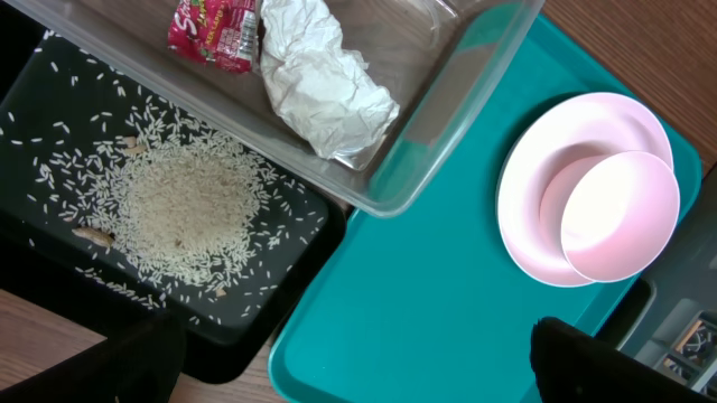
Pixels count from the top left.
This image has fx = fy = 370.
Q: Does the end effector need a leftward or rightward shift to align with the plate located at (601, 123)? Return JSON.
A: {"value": "right"}
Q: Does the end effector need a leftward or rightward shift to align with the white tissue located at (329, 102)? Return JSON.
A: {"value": "left"}
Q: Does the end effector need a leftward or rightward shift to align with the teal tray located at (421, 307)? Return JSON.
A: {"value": "right"}
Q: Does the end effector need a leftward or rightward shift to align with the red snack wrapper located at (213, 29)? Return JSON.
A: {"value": "left"}
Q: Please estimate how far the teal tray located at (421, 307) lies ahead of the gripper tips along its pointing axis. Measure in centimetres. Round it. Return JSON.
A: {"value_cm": 21}
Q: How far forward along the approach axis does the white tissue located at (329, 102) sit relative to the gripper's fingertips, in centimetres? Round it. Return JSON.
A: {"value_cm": 19}
